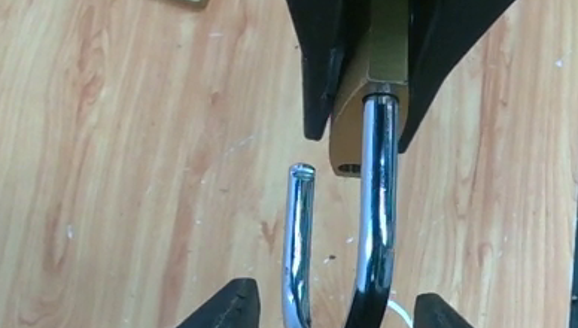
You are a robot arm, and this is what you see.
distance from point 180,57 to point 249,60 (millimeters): 54
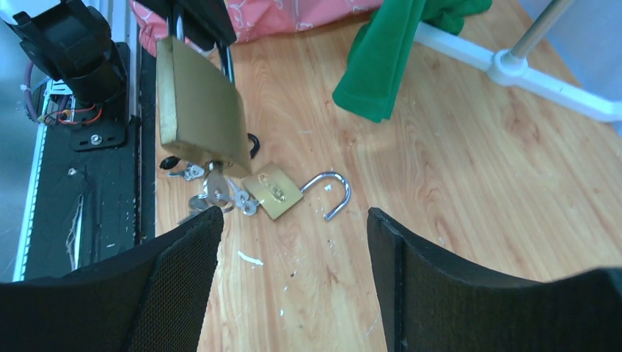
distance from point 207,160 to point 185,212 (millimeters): 283
